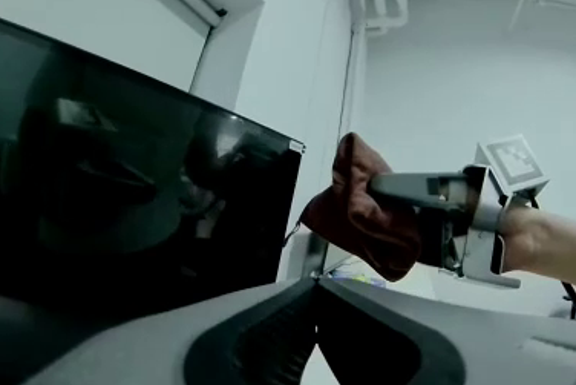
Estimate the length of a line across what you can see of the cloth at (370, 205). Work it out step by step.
True size ≈ 12.0 cm
Edge pixels: (332, 181), (421, 239)
Size in the image = sqrt((421 - 332)^2 + (239 - 181)^2) = 106 px
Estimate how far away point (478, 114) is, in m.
1.66
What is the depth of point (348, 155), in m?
0.28
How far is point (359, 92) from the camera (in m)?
1.79
